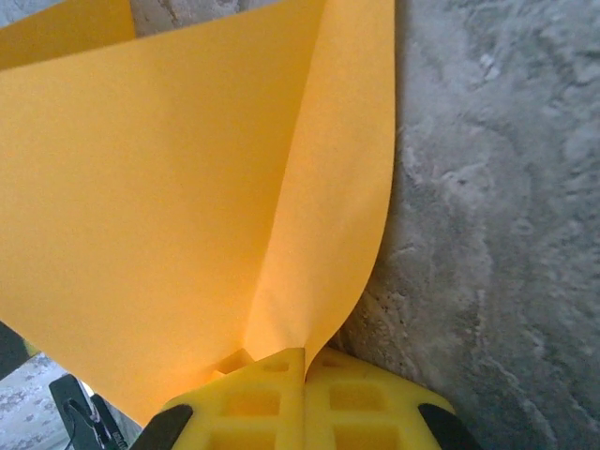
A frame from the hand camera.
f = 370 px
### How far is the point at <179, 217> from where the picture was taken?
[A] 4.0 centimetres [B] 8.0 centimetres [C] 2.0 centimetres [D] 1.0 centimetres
[B] 8.0 centimetres

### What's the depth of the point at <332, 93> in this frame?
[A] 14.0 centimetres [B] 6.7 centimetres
[B] 6.7 centimetres

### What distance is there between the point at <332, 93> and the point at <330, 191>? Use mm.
18 millimetres

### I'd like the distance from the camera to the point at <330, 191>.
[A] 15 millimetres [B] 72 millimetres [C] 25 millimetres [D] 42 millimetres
[B] 72 millimetres

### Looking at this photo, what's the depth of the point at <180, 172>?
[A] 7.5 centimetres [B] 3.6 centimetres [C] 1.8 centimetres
[A] 7.5 centimetres

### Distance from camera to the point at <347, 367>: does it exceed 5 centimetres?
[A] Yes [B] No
[A] Yes

